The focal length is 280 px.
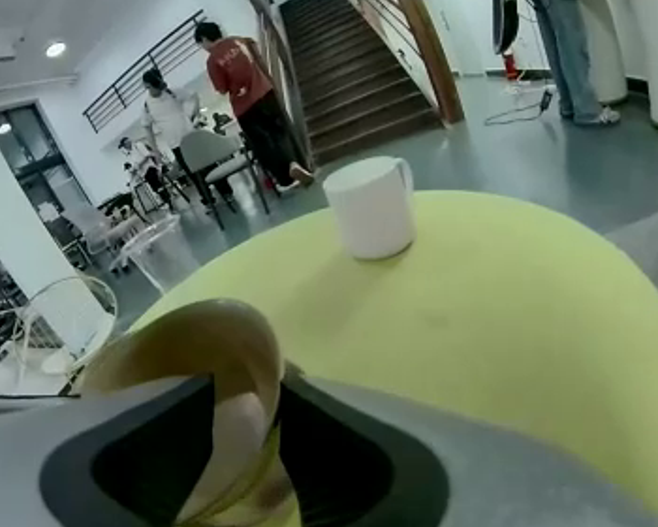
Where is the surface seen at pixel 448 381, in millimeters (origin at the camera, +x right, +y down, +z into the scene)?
(84, 79, 192)

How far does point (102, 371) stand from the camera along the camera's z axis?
12.2 centimetres

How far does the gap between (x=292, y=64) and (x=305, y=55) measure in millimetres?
285

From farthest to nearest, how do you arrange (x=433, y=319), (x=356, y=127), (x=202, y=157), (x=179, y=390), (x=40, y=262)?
1. (x=356, y=127)
2. (x=202, y=157)
3. (x=40, y=262)
4. (x=433, y=319)
5. (x=179, y=390)

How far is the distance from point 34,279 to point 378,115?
2960mm

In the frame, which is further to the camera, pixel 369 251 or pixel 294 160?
pixel 294 160

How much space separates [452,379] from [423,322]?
0.183 ft

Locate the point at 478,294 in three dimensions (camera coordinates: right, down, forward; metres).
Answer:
(0.127, 0.027, 0.242)

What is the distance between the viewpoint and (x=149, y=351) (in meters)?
0.132

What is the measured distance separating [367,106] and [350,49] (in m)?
1.173

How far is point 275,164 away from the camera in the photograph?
225.3 centimetres

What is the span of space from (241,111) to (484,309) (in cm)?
227.7

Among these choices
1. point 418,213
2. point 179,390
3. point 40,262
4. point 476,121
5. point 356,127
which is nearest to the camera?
point 179,390

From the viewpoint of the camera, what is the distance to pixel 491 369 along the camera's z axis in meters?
0.188

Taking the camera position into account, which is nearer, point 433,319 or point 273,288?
point 433,319

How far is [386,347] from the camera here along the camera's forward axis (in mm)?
232

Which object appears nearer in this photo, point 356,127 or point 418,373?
point 418,373

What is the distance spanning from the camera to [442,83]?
6.679 feet

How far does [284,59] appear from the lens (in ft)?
10.576

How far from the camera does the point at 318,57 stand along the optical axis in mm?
3219

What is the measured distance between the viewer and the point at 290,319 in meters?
0.295

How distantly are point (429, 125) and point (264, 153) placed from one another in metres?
1.458

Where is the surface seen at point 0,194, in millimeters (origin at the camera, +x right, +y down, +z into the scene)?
(-1579, -317, 772)
